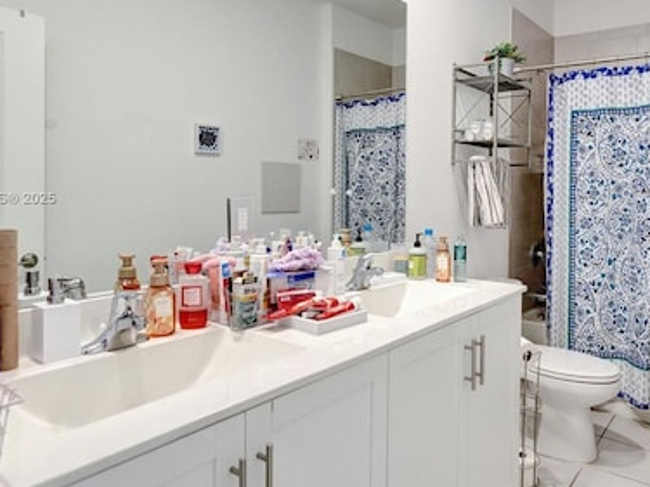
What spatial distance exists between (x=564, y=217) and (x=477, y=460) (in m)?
1.56

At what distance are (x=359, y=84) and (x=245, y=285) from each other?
0.95 meters

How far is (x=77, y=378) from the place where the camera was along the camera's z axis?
1135mm

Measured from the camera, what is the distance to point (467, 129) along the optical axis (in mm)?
2476

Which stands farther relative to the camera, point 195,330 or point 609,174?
point 609,174

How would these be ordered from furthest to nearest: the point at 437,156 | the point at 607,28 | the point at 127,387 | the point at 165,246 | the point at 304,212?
the point at 607,28
the point at 437,156
the point at 304,212
the point at 165,246
the point at 127,387

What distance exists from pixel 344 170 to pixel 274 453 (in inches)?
43.5

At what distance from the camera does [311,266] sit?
1.61m

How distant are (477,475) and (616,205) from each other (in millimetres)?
1628

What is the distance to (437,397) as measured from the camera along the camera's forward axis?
4.88 ft

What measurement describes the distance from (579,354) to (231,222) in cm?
184

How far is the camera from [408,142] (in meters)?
2.15

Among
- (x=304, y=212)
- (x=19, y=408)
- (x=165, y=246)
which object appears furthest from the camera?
(x=304, y=212)

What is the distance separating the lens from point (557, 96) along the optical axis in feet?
8.84

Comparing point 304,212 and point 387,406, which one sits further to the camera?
point 304,212

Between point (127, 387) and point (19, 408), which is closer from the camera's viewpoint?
point (19, 408)

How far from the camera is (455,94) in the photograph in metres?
2.42

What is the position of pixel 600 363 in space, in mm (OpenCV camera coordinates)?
(1270, 549, 2360)

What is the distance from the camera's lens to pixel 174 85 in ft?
4.62

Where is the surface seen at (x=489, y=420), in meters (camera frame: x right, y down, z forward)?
(0.55, 0.58, 1.75)

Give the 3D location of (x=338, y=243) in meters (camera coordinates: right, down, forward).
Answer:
(0.05, 0.00, 1.83)

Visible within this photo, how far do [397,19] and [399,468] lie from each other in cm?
163

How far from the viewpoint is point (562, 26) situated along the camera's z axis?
339 cm
